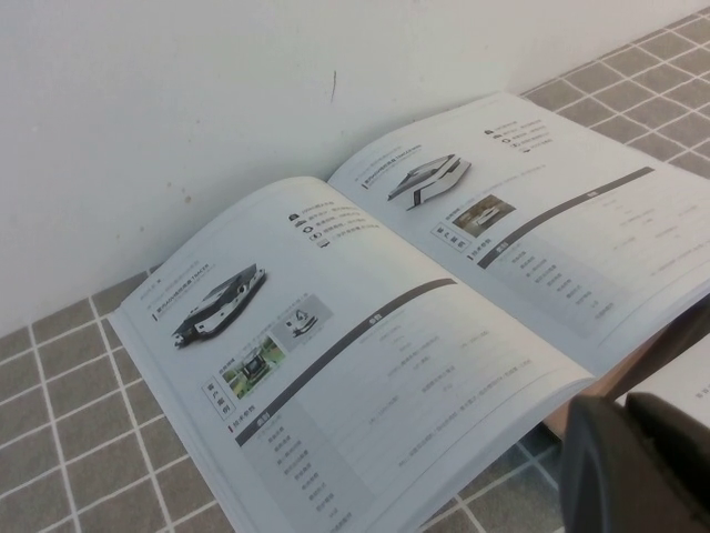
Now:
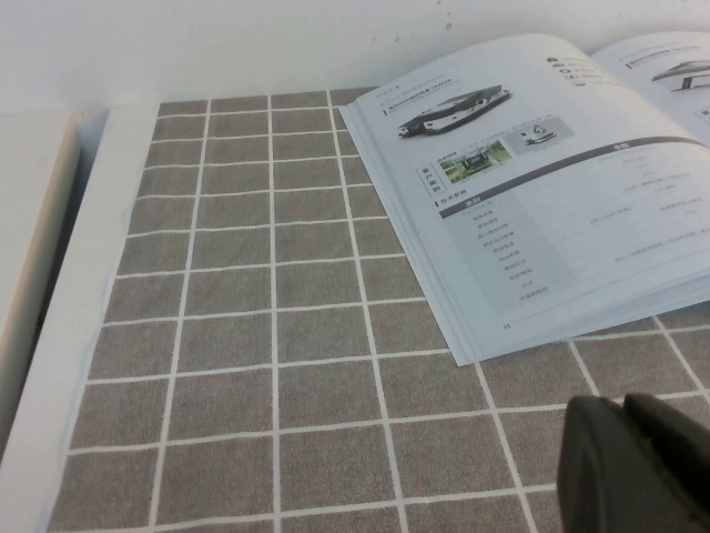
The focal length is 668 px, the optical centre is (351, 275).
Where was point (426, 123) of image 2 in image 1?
[197, 326]
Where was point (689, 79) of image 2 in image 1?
[418, 192]
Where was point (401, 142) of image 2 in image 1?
[179, 354]
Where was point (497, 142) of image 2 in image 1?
[268, 339]
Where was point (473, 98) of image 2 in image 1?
[233, 285]
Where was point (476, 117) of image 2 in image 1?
[242, 309]
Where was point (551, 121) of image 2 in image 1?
[310, 302]
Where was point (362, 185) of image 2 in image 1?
[154, 421]
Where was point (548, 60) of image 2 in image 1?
[290, 219]
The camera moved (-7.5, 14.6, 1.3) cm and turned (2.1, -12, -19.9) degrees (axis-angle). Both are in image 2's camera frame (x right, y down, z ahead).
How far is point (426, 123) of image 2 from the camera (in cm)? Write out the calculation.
Same point in image 1: (197, 326)
Lens distortion: small
With the camera's turn undone = (197, 326) rotated by (-2.1, 12, 19.9) degrees = (325, 318)
Shift in y = 318 - 123 = 195 px
Pixels from centre = 318 - 275 = 43 px
Depth = (focal length · move down - pixels from centre · move ahead) / shift = (668 · 14.6 - 43 · 1.3) / 195 = (9752.8 - 55.9) / 195 = 9696.9 / 195 = 49.7 cm
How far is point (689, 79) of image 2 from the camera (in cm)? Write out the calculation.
Same point in image 1: (418, 192)
Lens distortion: small
With the camera's turn undone = (418, 192) rotated by (-2.1, 12, 19.9) degrees = (583, 267)
Shift in y = 267 - 79 = 188 px
Pixels from centre = 267 - 275 = -8 px
Depth = (focal length · move down - pixels from centre · move ahead) / shift = (668 · 14.6 - (-8) · 1.3) / 188 = (9752.8 - (-10.4)) / 188 = 9763.2 / 188 = 51.9 cm
